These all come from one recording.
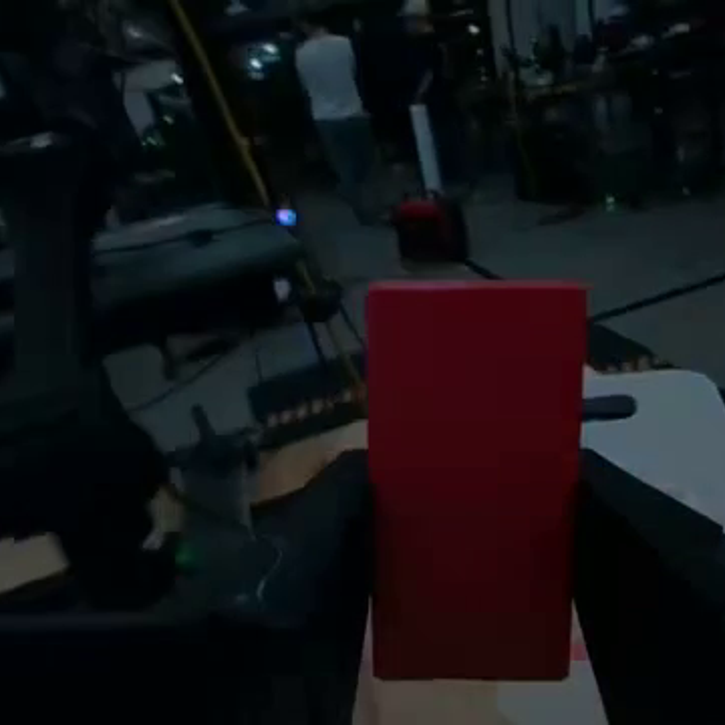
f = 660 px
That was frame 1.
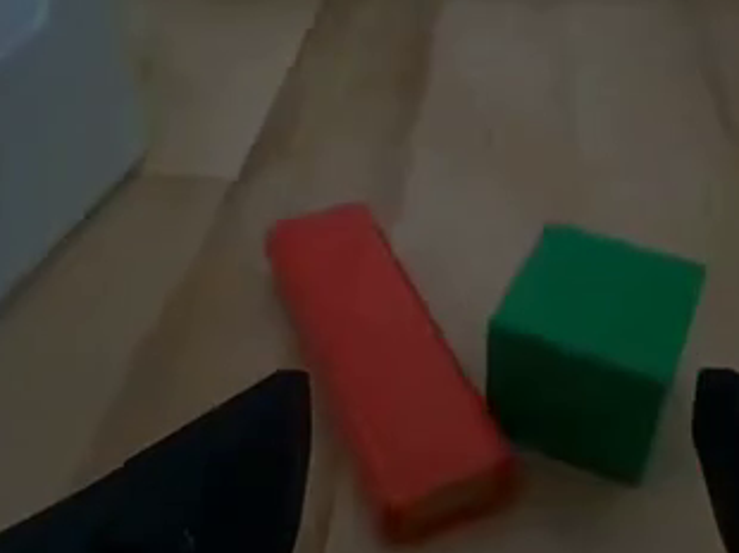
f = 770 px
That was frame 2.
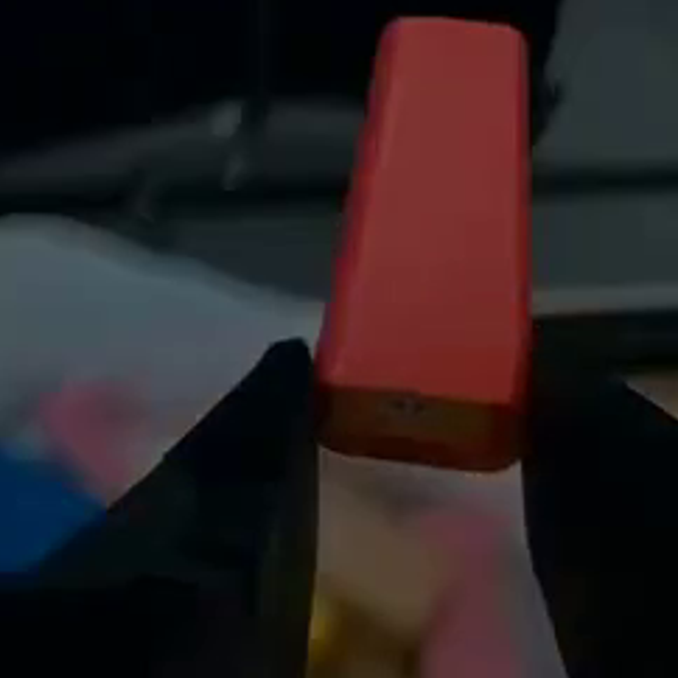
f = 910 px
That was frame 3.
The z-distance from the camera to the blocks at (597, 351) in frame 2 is 5 inches.
